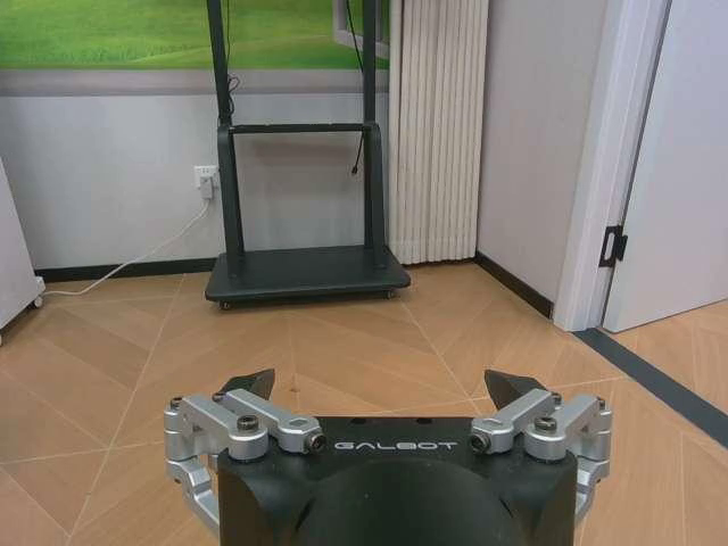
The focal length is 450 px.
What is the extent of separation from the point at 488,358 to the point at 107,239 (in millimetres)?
1497

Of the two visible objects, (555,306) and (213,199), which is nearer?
(555,306)

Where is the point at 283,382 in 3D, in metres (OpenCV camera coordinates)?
(-0.188, 0.272, 1.141)

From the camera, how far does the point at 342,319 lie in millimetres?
1469

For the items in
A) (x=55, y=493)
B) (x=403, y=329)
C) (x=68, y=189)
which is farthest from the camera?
(x=68, y=189)

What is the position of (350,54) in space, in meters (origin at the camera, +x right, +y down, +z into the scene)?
(-0.024, -0.847, 1.683)

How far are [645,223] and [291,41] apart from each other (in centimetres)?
133.5

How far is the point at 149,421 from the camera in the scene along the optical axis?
1.002m

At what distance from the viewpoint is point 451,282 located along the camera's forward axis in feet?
5.741

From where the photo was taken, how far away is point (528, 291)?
61.62 inches

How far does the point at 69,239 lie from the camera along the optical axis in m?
1.727

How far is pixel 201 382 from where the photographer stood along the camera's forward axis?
114.2 centimetres

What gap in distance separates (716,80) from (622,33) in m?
0.342

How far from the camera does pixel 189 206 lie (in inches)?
69.75

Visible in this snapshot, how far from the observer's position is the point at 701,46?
1.128m

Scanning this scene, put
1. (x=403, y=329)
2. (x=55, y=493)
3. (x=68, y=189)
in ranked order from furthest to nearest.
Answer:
(x=68, y=189) → (x=403, y=329) → (x=55, y=493)

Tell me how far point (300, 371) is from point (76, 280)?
3.824 feet

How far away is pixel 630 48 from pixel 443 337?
0.899m

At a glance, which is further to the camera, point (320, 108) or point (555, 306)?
point (320, 108)

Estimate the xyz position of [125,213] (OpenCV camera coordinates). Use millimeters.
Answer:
(-905, -249, 1733)

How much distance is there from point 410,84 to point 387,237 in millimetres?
593

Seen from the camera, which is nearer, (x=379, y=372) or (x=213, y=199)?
(x=379, y=372)

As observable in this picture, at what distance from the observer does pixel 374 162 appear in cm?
157.0
